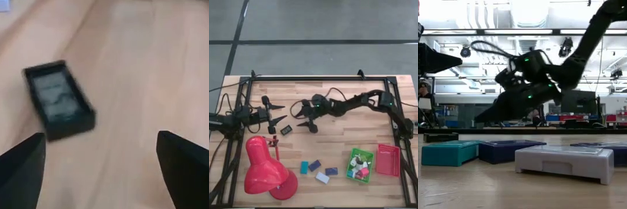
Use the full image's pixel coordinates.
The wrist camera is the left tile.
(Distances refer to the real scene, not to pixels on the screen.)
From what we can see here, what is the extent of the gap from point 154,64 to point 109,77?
4.6 cm

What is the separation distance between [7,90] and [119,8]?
17.7 cm

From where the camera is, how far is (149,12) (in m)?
0.298

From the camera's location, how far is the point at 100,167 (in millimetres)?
150

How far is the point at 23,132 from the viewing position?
163mm

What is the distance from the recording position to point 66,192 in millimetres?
137

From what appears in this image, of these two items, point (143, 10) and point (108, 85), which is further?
point (143, 10)

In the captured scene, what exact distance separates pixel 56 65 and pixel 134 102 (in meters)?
0.066

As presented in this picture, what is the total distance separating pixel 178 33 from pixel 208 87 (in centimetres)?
8.4

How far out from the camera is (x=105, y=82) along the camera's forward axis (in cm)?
20.4

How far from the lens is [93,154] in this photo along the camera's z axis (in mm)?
156

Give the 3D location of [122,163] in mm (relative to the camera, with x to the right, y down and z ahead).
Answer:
(11, 36, 153)

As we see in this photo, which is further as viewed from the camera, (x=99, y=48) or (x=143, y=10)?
(x=143, y=10)

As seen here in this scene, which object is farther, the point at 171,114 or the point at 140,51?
the point at 140,51

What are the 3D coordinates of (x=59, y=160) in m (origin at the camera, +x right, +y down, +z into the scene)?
(-0.027, 0.034, 0.150)

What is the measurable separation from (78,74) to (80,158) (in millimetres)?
81

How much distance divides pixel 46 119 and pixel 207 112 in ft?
0.386

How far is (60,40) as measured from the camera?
0.243 metres

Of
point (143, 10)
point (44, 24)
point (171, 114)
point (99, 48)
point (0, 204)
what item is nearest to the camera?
point (0, 204)

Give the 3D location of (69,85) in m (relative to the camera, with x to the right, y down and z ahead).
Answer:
(-0.026, -0.013, 0.177)

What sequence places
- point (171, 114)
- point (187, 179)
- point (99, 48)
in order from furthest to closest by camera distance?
point (99, 48), point (171, 114), point (187, 179)

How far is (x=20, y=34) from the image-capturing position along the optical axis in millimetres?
246

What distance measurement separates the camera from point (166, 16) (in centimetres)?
29.2
